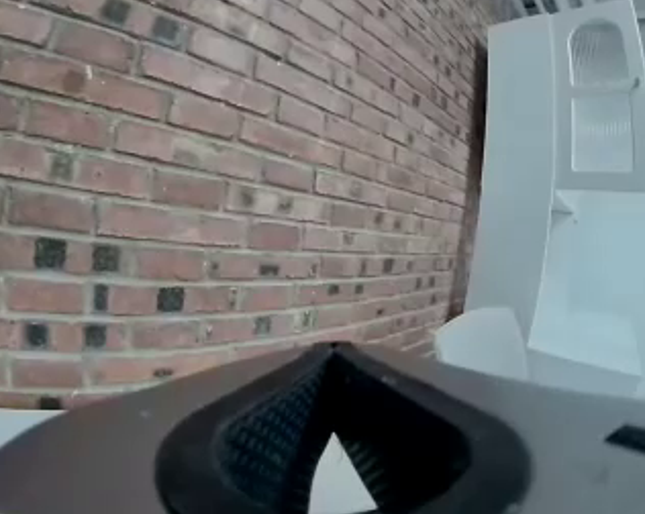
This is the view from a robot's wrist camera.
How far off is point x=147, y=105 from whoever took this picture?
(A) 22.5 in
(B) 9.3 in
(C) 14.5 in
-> C
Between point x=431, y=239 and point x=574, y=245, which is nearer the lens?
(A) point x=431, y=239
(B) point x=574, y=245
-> A
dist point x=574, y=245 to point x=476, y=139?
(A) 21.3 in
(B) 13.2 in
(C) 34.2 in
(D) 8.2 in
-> C
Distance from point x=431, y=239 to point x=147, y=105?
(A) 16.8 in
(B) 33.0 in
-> B
